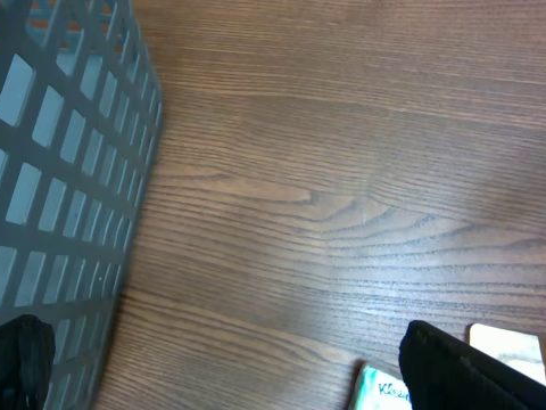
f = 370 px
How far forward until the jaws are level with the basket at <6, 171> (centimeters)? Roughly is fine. 7 centimetres.
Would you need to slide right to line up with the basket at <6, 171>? No.
